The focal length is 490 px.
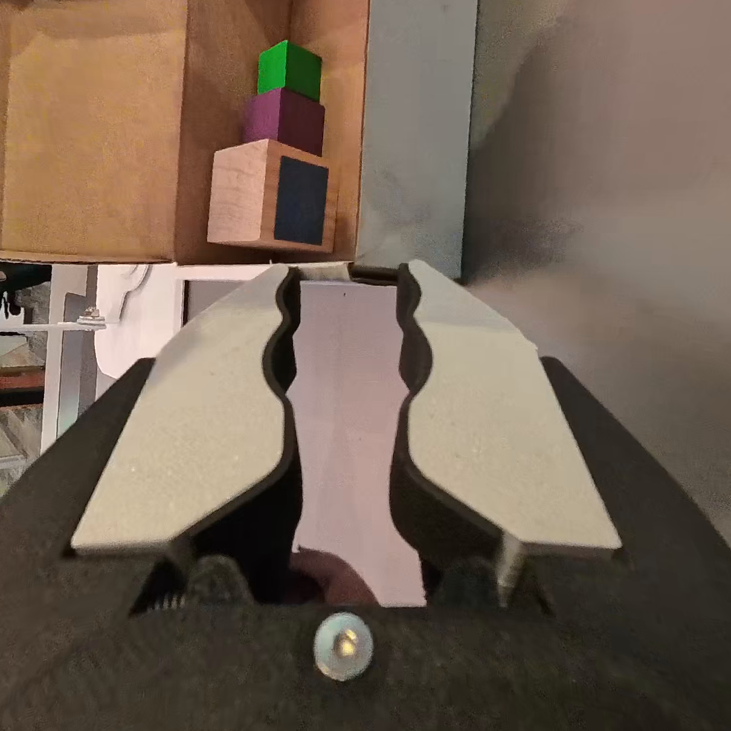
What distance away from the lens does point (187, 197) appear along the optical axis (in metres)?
0.19

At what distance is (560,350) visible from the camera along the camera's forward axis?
0.14 meters

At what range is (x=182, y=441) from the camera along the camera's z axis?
0.251 ft

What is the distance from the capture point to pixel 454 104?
0.15 meters

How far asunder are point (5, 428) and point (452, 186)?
5.14 meters

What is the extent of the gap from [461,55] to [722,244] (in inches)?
3.78

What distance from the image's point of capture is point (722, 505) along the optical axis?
0.12m

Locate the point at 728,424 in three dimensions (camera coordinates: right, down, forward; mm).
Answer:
(84, 13, 120)

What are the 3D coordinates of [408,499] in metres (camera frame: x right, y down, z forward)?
(0.006, 0.019, 0.074)

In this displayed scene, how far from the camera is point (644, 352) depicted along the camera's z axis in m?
0.13

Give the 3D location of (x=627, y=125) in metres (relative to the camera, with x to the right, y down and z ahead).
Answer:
(0.070, -0.065, 0.127)

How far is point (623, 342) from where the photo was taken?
0.13 meters

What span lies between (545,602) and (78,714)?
0.162ft

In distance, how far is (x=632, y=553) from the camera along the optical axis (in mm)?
66

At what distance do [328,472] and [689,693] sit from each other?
6.79 inches

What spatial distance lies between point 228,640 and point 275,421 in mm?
33

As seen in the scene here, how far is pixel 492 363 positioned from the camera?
93 millimetres

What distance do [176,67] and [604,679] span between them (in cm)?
22.3
